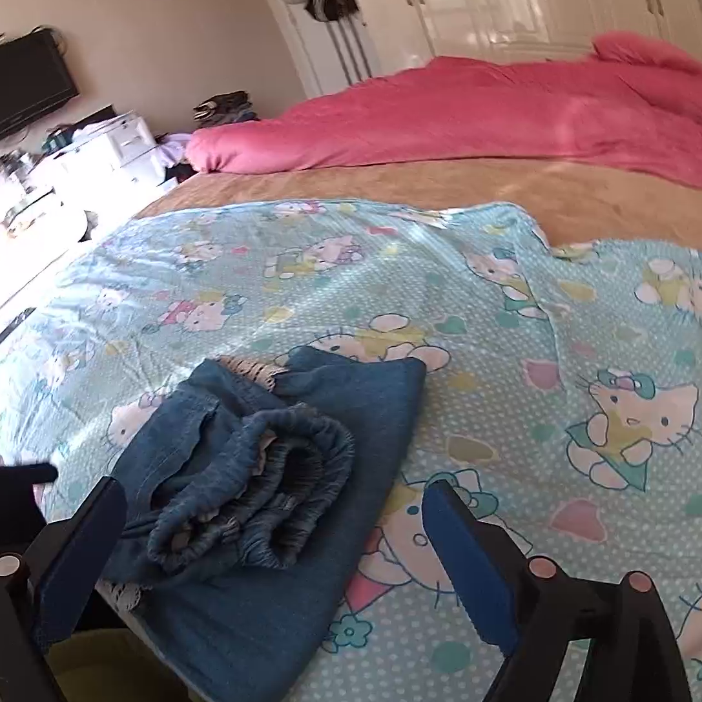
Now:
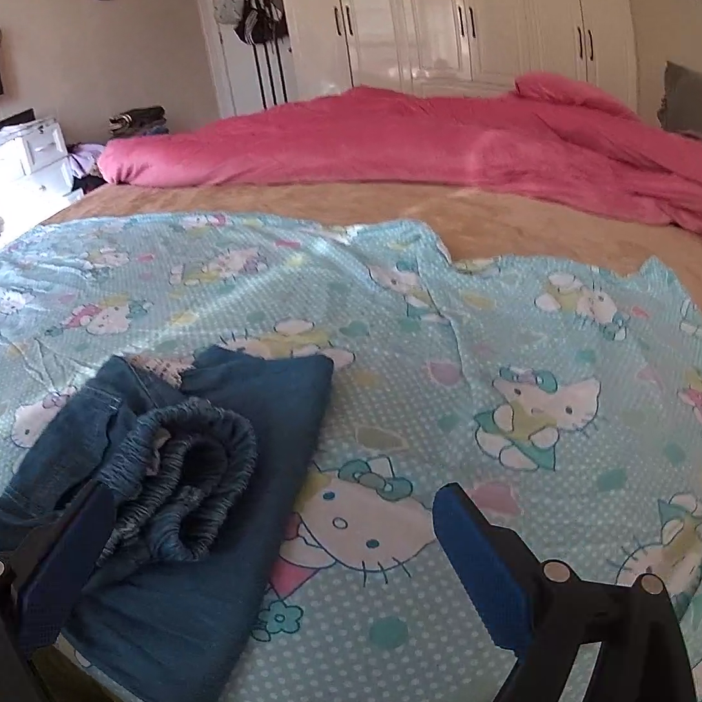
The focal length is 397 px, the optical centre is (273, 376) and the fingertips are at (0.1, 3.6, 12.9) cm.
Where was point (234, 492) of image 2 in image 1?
[324, 502]
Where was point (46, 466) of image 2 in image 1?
[138, 466]
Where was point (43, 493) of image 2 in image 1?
[136, 492]
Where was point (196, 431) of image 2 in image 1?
[298, 436]
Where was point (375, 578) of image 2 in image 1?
[447, 599]
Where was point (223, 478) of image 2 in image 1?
[316, 486]
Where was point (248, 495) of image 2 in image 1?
[335, 505]
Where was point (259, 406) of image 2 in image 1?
[354, 412]
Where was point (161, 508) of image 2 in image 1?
[256, 513]
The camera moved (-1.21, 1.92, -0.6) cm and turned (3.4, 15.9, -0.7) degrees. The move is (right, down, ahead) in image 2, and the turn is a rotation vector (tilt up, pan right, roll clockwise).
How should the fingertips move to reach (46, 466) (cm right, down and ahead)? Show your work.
Same point in image 1: (138, 466)
Lens distortion: too large to triangulate
Estimated depth ≈ 21.6 cm
Right of the camera ≈ -14.4 cm
Down from the camera ≈ 5.7 cm
Offset = (right, down, depth) - fingertips = (-14.4, 5.7, 21.6) - (0.1, 3.6, 12.9) = (-14.5, 2.1, 8.7) cm
Would the fingertips close on that exact spot? no
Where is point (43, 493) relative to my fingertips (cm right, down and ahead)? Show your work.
Same point in image 1: (136, 492)
Lens distortion: too large to triangulate
Estimated depth ≈ 19.8 cm
Right of the camera ≈ -13.6 cm
Down from the camera ≈ 6.9 cm
Offset = (right, down, depth) - fingertips = (-13.6, 6.9, 19.8) - (0.1, 3.6, 12.9) = (-13.7, 3.3, 6.9) cm
Would the fingertips close on that exact spot? no
